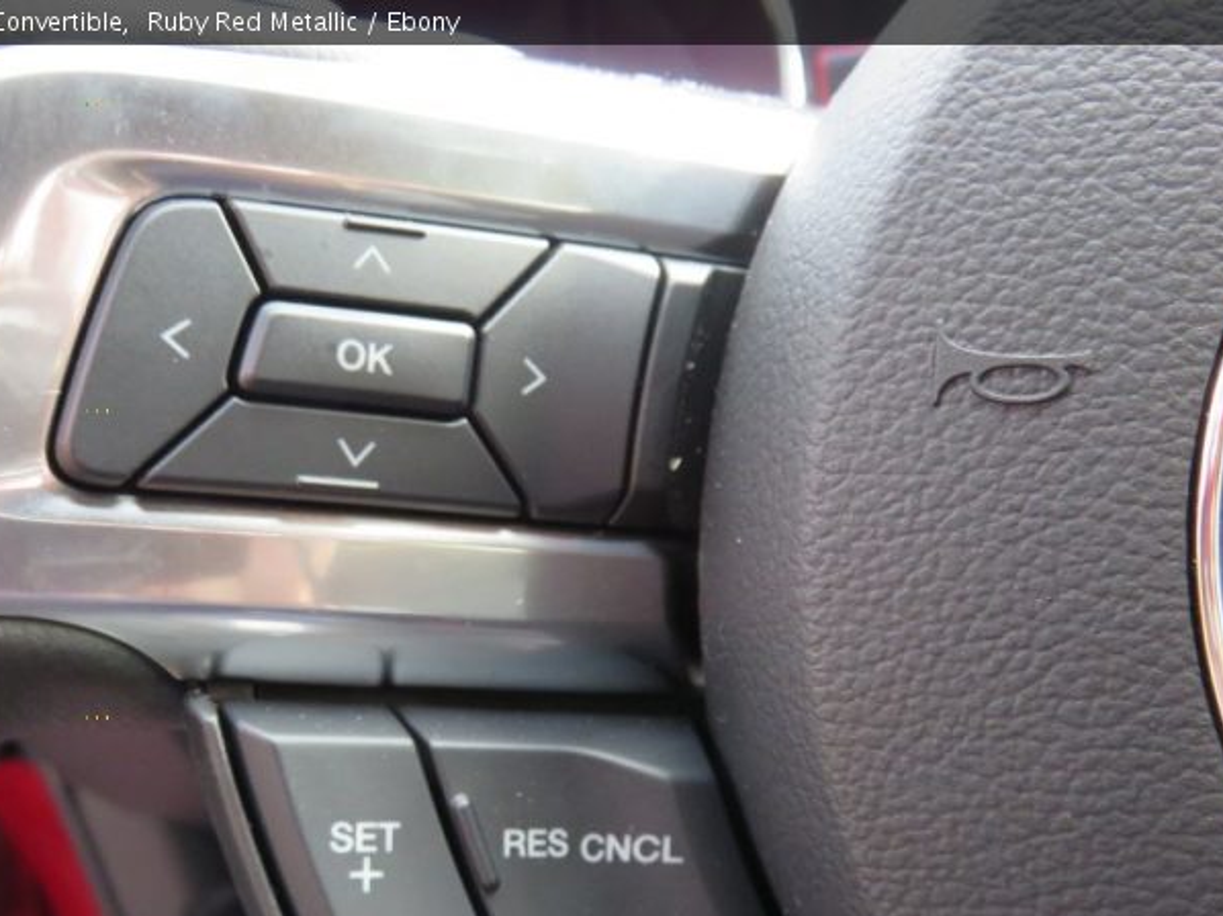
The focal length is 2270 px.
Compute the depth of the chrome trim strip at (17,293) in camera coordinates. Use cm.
17.6 centimetres from the camera.
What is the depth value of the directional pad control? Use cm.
It's 18.5 centimetres away.
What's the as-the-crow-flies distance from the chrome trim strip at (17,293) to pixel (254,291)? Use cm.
My estimate is 1.9 centimetres.
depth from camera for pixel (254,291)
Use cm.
It's about 18.2 centimetres away.
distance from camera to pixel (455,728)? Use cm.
I'd say 19.3 centimetres.
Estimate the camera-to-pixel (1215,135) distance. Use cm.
That's 17.4 centimetres.
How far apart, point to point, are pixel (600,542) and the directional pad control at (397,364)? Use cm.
My estimate is 2.4 centimetres.
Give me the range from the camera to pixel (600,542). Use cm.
Roughly 19.4 centimetres from the viewpoint.
